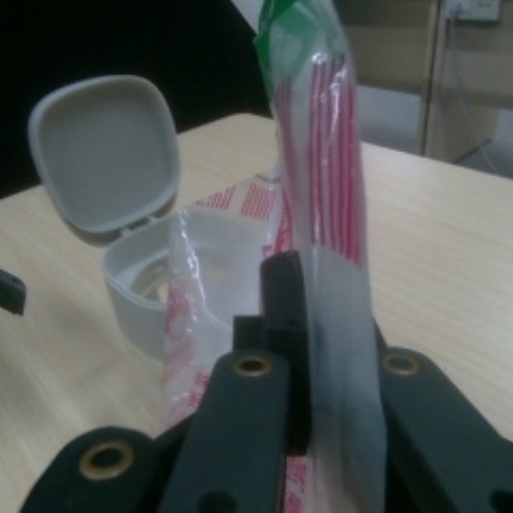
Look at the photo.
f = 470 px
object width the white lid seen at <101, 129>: 7.6 cm.
